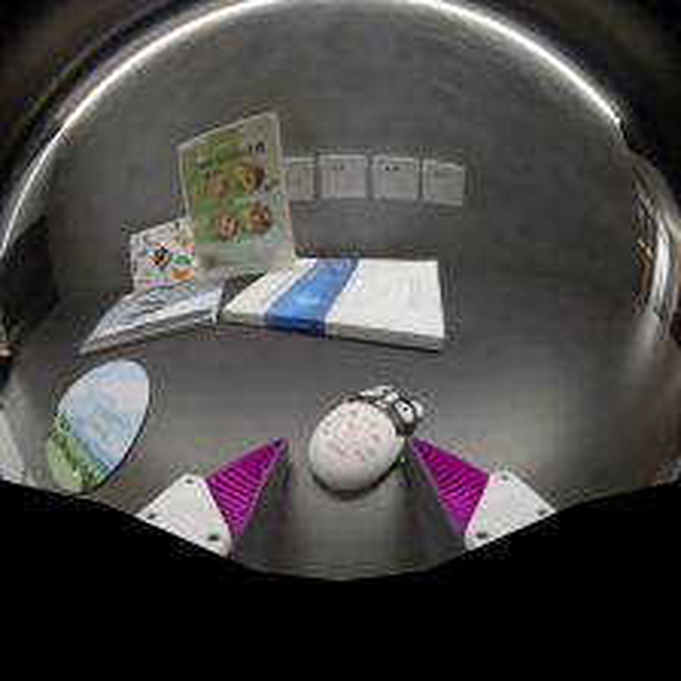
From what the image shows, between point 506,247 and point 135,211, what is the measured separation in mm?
928

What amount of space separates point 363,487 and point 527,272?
0.651 m

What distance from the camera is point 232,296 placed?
1.457ft

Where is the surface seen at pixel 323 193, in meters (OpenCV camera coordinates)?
(-0.034, -0.290, 0.469)

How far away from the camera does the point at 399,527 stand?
138 mm

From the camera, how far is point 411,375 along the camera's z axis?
266mm

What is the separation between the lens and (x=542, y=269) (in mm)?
528

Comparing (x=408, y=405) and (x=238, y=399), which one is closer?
(x=408, y=405)

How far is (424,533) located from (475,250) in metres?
0.566

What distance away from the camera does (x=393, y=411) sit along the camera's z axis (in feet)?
0.563

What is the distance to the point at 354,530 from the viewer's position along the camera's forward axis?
13.9 centimetres

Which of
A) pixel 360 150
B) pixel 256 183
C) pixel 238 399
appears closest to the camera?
pixel 238 399

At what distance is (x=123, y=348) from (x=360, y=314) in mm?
381

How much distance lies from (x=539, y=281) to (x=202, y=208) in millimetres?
781

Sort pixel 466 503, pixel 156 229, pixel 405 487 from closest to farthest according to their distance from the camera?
pixel 466 503 → pixel 405 487 → pixel 156 229

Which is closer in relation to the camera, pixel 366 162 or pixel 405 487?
pixel 405 487

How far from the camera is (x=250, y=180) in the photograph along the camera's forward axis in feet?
1.279

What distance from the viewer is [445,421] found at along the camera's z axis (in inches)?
8.41

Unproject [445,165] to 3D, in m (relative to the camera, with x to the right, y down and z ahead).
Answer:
(0.211, -0.352, 0.421)

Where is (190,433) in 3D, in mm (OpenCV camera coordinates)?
(-138, 85, 204)

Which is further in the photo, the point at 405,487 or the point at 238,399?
the point at 238,399

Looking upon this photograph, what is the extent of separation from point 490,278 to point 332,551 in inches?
22.64

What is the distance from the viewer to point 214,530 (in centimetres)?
6.2
